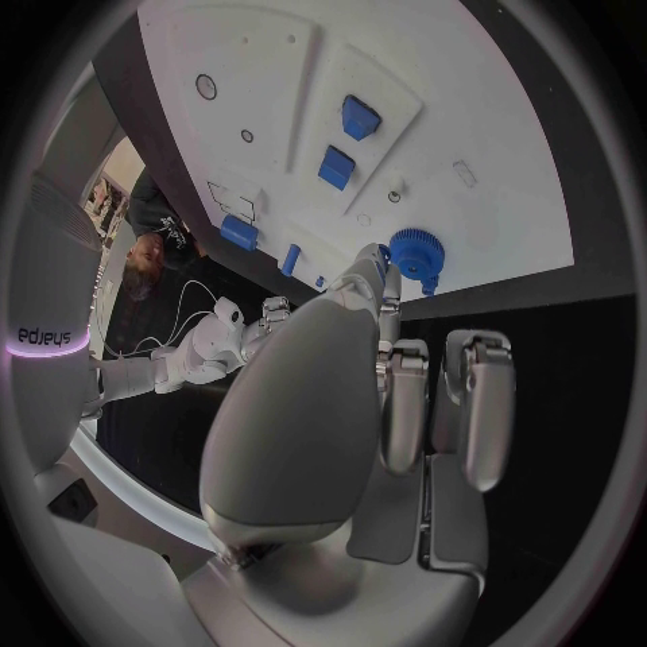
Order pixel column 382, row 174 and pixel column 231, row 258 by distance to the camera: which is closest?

pixel column 382, row 174

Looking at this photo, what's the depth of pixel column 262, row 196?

0.195 metres

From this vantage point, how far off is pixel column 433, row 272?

0.170 metres

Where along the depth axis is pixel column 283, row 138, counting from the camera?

0.112 metres

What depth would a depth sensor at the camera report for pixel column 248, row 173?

0.166 metres

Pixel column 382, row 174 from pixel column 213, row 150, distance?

0.178 metres

